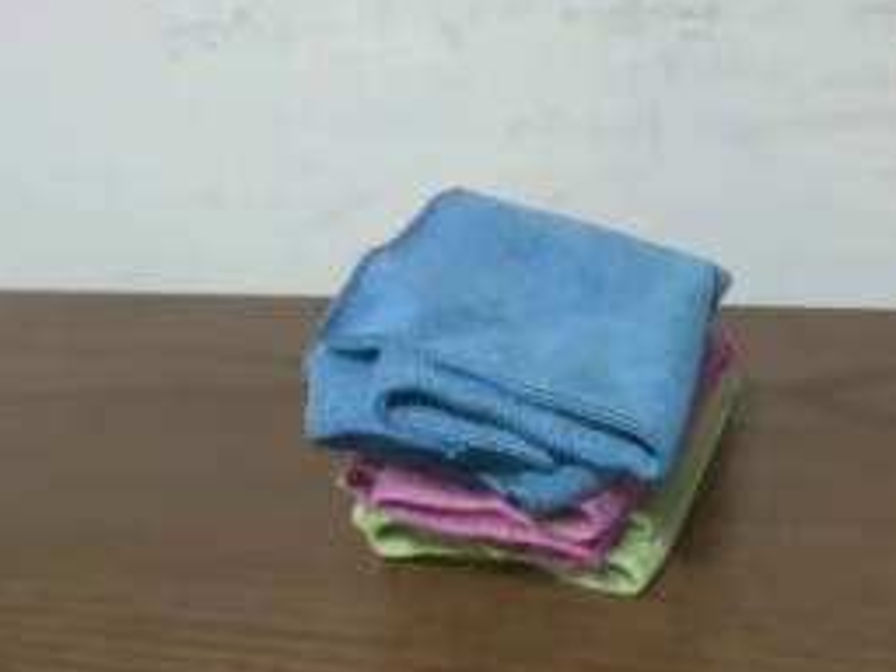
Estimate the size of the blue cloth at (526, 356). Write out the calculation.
Physical size ≈ 12.7 cm
Edge pixels: (338, 298), (689, 407)
Size in the image = sqrt((689 - 338)^2 + (407 - 298)^2) = 368 px
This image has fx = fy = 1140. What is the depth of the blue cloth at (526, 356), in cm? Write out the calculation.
Depth = focal length * physical size / size in the image = 1140 * 12.7 / 368 = 39.3 cm
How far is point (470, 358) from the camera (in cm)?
36.9
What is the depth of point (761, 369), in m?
0.554
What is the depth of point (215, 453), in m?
0.511
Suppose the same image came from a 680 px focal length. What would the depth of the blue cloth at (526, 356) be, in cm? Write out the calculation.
Depth = focal length * physical size / size in the image = 680 * 12.7 / 368 = 23.5 cm
